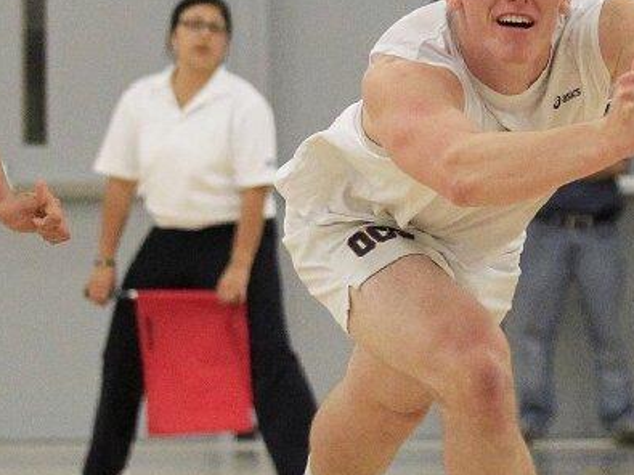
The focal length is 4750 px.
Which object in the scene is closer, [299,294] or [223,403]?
[223,403]

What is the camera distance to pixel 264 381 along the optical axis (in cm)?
1519

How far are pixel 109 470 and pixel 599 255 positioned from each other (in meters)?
5.75

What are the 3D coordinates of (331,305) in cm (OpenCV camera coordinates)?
(3, 13, 888)

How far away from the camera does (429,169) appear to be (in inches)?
311

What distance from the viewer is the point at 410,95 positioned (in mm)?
8178

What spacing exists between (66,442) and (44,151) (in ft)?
4.62

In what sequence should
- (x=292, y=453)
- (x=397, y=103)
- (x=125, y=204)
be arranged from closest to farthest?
(x=397, y=103)
(x=292, y=453)
(x=125, y=204)

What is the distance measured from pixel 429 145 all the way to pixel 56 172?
14.9 metres

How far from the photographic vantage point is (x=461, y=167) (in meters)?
7.79

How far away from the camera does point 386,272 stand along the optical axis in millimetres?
8697

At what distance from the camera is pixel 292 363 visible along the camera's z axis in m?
15.2

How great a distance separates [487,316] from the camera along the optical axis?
853 cm

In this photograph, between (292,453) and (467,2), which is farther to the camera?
(292,453)

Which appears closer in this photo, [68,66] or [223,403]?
[223,403]

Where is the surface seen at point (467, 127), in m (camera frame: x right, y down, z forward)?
(0.25, -0.18, 7.96)

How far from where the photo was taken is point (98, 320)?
74.4 ft

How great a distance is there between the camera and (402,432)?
28.9 feet

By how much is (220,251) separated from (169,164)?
1.17 feet

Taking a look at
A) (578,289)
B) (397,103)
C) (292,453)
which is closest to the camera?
(397,103)

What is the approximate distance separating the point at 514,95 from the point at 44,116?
14.3 meters

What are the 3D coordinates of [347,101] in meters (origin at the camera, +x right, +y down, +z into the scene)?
(0.15, -0.66, 22.93)

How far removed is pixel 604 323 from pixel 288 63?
216 centimetres
